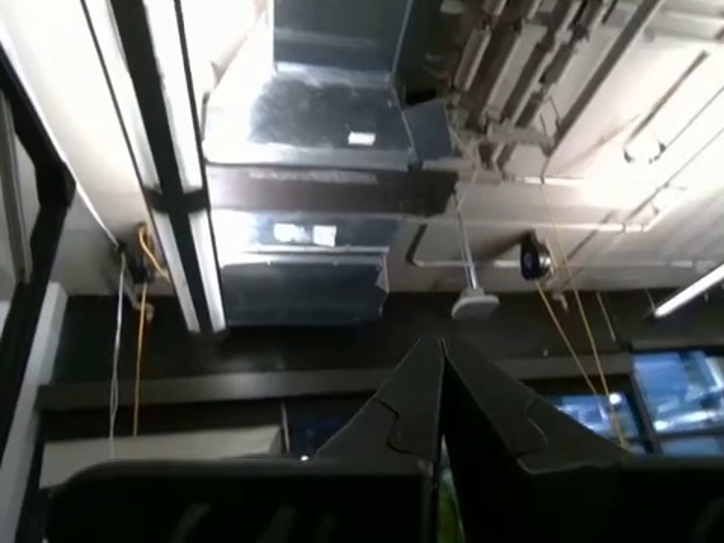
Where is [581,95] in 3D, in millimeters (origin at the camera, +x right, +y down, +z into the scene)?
(1096, -876, 2363)

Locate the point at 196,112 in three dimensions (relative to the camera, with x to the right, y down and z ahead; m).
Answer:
(-0.496, -0.482, 1.527)

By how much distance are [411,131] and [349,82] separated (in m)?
0.482

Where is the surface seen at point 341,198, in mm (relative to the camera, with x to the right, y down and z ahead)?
(-99, -382, 2590)

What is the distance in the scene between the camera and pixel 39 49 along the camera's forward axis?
83.01 inches

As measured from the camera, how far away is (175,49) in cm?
127.2

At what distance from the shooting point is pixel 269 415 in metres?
3.840

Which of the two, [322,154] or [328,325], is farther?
[328,325]

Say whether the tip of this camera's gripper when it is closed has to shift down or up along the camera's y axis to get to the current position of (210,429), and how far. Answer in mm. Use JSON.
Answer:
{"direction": "down", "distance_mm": 1155}

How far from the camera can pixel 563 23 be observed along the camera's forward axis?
1.971 m

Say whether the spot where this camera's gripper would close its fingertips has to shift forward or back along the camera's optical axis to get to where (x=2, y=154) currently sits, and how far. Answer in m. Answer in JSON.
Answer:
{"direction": "forward", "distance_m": 0.715}

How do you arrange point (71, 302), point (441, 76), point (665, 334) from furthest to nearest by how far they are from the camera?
point (665, 334)
point (71, 302)
point (441, 76)

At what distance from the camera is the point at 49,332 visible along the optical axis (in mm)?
3683

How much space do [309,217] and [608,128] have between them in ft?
5.720

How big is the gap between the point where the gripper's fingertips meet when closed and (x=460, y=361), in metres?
0.018

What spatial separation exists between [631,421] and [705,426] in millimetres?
770

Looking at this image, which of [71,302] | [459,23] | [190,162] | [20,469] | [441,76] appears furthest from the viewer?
[71,302]

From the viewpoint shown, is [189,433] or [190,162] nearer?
[190,162]

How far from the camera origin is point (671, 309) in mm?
3398

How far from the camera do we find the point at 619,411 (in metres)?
4.255

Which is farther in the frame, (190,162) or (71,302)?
(71,302)

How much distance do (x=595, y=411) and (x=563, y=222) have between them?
1848 millimetres

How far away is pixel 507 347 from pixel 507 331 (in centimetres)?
16.1

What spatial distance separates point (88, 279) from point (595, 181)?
11.977 feet

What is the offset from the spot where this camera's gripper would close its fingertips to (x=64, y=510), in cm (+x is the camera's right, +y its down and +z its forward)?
(-4.1, -0.1, -7.0)

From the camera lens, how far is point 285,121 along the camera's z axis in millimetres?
2080

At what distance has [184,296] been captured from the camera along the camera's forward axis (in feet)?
8.131
